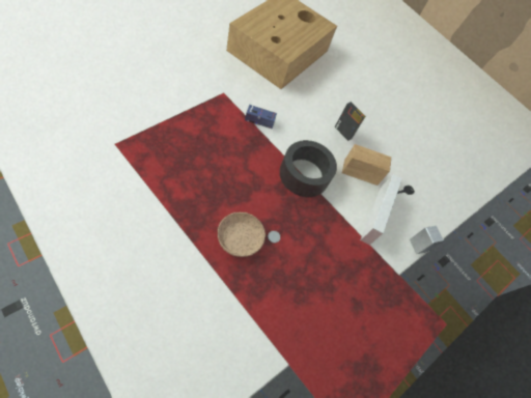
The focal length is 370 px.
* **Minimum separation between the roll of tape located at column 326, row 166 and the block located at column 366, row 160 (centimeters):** 3.0
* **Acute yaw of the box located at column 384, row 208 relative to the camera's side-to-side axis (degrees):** 64
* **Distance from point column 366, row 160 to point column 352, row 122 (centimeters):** 10.4
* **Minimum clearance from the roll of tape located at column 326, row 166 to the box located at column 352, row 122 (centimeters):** 9.6
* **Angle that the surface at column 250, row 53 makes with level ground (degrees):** 90
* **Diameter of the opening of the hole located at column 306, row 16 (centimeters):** 4.6
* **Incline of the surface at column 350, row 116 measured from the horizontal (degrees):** 89
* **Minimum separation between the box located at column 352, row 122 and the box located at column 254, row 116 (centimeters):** 13.9
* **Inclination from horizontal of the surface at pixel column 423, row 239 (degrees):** 90
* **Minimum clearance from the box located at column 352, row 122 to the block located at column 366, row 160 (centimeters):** 5.4
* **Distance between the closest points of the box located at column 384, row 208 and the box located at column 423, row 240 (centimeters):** 6.9
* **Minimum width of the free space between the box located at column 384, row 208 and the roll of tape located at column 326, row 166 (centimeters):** 10.1
